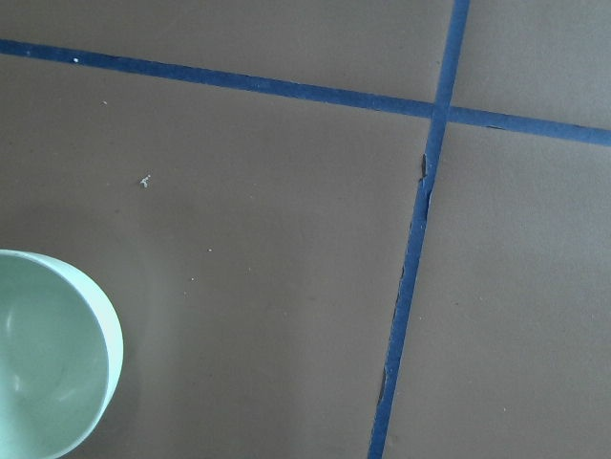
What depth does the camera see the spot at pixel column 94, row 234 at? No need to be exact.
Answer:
Depth: 12in.
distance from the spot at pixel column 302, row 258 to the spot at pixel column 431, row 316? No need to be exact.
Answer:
approx 4in
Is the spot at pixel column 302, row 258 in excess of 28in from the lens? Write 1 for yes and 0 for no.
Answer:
0
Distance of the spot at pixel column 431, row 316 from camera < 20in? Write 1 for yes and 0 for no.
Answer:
1
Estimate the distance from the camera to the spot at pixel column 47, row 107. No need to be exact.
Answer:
I'd estimate 12in.
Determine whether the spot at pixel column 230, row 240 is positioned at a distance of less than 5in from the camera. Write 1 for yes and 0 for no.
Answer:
0
